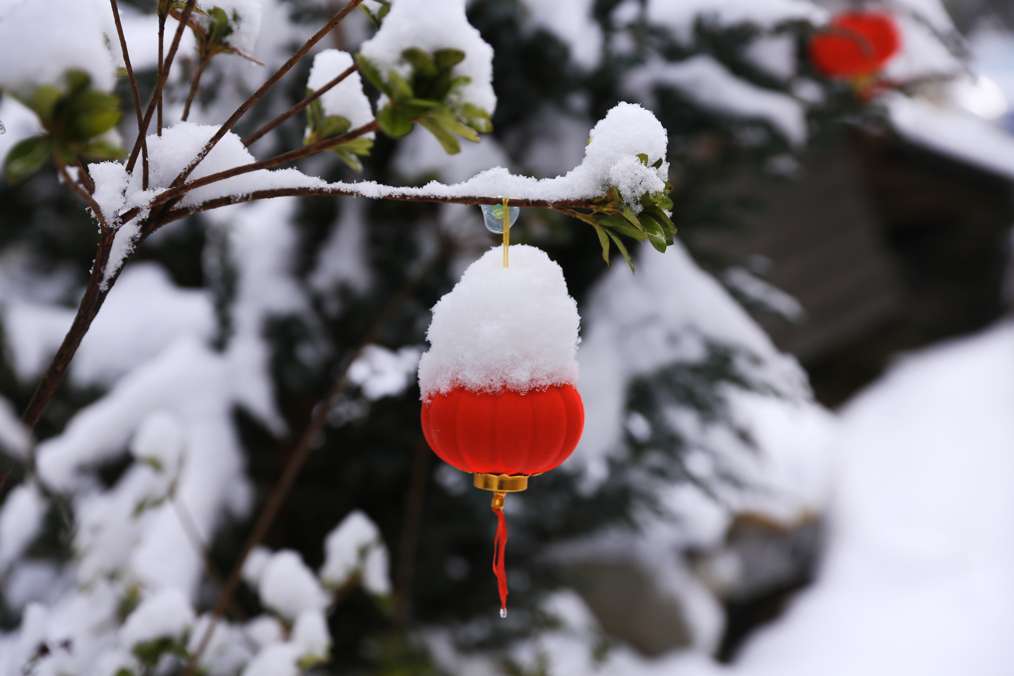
From where the picture was taken, the snow cap on lantern at [502, 327] is about 27.3 centimeters away.
The distance between the lens and the snow-covered red lantern at [504, 376] is 27.5 centimeters.
A ruler laid along the gold lantern base ring would read about 2.3 centimeters.
Judging from the image, the snow-covered red lantern at [504, 376] is about 13.1 centimeters long.
Measured from the camera, the red tassel is 28.0 centimeters away.
To grasp the snow-covered red lantern at [504, 376], the gripper must open about 5.6 centimeters.
The yellow hanging cord has a width of 0.2 centimeters.
The longest side of the red tassel is approximately 4.1 centimeters.
